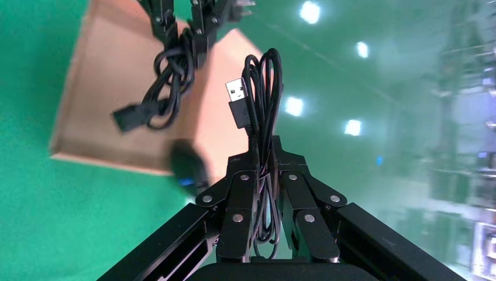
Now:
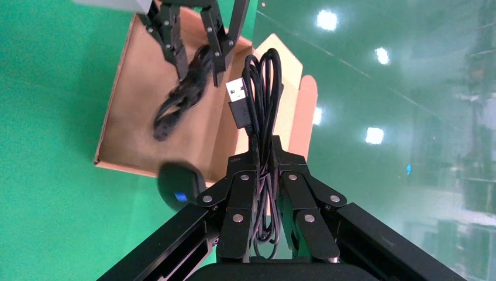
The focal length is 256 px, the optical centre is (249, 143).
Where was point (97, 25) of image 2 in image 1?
[52, 11]
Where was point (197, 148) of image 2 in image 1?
[162, 139]
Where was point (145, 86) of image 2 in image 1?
[106, 76]
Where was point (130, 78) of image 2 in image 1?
[89, 67]
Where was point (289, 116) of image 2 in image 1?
hidden
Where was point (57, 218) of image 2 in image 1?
[11, 208]
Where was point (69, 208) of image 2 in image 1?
[25, 198]
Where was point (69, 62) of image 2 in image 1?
[21, 49]
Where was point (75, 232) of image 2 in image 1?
[32, 222]
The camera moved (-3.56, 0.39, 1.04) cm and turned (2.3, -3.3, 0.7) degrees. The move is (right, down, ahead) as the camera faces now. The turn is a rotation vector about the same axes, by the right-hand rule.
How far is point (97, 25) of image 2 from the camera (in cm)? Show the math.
Same point in image 1: (52, 11)
Lens distortion: small
Without the rotation = (52, 11) rotated by (-2.3, 3.3, -0.7) degrees = (76, 31)
Parallax in x = 76 - 97 = -21 px
Pixels from centre = 76 - 249 = -173 px
Depth = (focal length * move right - pixels from centre * move ahead) / parallax = (256 * (-3.56) - (-173) * 1.04) / (-21) = (-911.36 - (-179.92)) / (-21) = -731.44 / (-21) = 34.8 cm
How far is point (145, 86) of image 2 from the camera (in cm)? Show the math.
Same point in image 1: (106, 76)
Lens distortion: small
Without the rotation = (106, 76) rotated by (-2.3, 3.3, -0.7) degrees = (125, 90)
Parallax in x = 125 - 145 = -20 px
Pixels from centre = 125 - 249 = -124 px
Depth = (focal length * move right - pixels from centre * move ahead) / parallax = (256 * (-3.56) - (-124) * 1.04) / (-20) = (-911.36 - (-128.96)) / (-20) = -782.4 / (-20) = 39.1 cm
